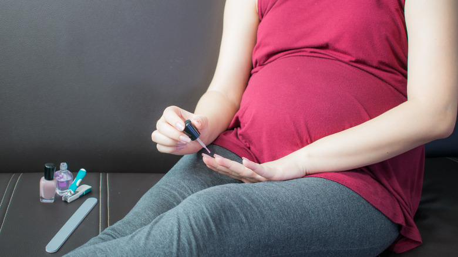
> How long is it, the nail polish brush?
(A) 37 millimetres (B) 59 millimetres
(B) 59 millimetres
> How long is it, the nail polish bottle at (48, 183)?
(A) 71 millimetres (B) 133 millimetres
(A) 71 millimetres
> Grasp planning: width of the nail file, in millimetres?
18 millimetres
> distance from the nail clipper at (76, 189) to the nail polish bottle at (48, 183)?
(A) 60 millimetres (B) 114 millimetres (C) 214 millimetres
(A) 60 millimetres
> Depth of the nail file from the viewer?
(A) 837 millimetres (B) 1775 millimetres
(A) 837 millimetres
> How wide must the gripper open to fit around the nail polish bottle at (48, 183)?
(A) 16 millimetres (B) 8 millimetres (C) 57 millimetres (D) 30 millimetres
(D) 30 millimetres
> To pick up the nail polish brush, how wide is it across?
(A) 35 millimetres (B) 16 millimetres
(B) 16 millimetres
> What's the as-the-crow-flies distance from the nail file at (70, 225) to the nail polish brush at (193, 133)?
(A) 548 millimetres (B) 280 millimetres
(B) 280 millimetres
